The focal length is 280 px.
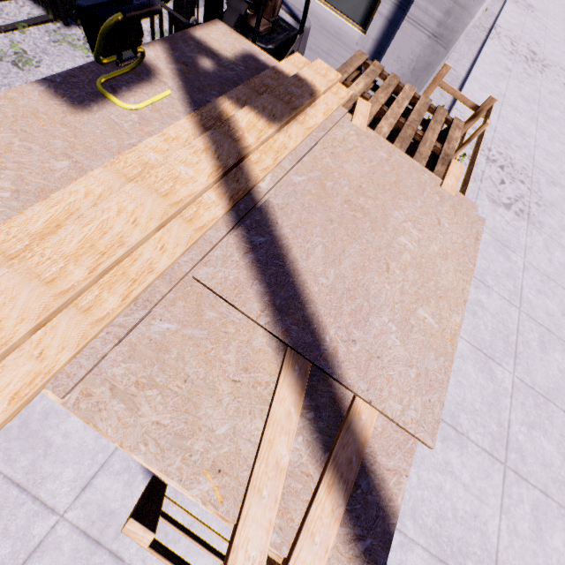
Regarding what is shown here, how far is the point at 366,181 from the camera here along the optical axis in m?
2.17

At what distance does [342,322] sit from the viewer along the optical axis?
1.57 m

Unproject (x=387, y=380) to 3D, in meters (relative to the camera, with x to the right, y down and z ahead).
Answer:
(0.56, 0.52, 1.51)

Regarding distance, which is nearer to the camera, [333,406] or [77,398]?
[77,398]

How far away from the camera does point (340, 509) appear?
121cm

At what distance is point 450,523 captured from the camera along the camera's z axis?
9.55 ft

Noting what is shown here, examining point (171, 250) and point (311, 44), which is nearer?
point (171, 250)

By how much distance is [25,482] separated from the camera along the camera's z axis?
2.11 m

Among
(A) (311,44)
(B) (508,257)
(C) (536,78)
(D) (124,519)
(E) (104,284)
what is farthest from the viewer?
(C) (536,78)

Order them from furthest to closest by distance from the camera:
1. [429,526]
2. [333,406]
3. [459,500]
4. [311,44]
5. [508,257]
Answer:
[311,44] > [508,257] > [459,500] > [429,526] > [333,406]

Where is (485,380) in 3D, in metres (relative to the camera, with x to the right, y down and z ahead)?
(2.76, 1.33, 3.83)

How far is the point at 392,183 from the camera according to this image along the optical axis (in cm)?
226

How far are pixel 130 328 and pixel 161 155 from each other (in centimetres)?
107

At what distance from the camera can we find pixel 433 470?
3.09 metres

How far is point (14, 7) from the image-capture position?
4.29 m

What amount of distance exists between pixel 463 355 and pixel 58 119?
483 centimetres

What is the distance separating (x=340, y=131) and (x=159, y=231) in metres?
1.73

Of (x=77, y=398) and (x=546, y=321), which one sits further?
(x=546, y=321)

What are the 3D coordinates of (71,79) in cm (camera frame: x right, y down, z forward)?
(-134, -129, 179)

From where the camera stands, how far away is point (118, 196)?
144cm

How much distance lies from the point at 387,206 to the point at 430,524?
10.4 feet

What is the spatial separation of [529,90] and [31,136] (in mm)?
14030

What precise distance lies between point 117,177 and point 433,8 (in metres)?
5.60
